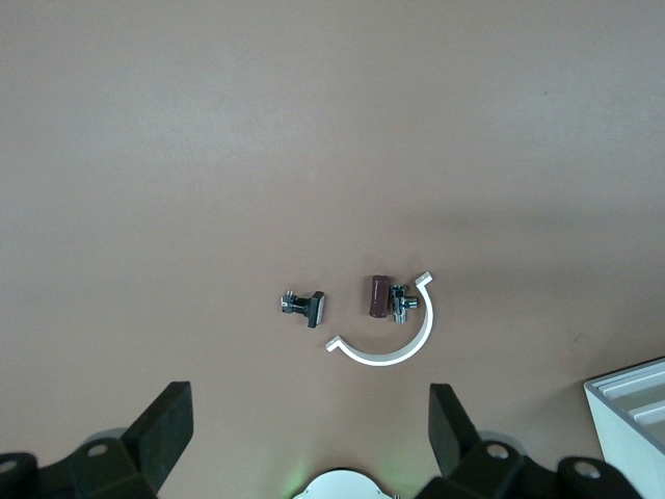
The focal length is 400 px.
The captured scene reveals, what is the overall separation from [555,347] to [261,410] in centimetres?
49.8

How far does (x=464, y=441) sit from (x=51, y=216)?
699 mm

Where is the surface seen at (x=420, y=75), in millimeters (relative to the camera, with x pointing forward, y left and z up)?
(562, -119, 251)

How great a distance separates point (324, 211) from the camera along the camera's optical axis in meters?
0.607

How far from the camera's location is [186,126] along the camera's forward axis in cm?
58.3

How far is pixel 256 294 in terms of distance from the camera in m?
0.638

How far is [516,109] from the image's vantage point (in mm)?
570

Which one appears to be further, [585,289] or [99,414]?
[99,414]

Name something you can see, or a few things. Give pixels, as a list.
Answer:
- ring (390, 358)

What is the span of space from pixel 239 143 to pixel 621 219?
583 millimetres

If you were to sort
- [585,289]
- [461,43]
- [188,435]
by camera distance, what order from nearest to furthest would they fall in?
[188,435] → [461,43] → [585,289]

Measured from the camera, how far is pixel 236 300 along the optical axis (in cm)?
64.1

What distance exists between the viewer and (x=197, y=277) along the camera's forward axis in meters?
0.634

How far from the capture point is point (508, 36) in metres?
0.549

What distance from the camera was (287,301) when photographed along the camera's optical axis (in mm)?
624

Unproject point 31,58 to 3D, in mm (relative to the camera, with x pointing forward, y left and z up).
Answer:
(566, 430, 276)

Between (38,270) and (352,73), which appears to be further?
(38,270)

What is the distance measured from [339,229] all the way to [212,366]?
31.2 cm
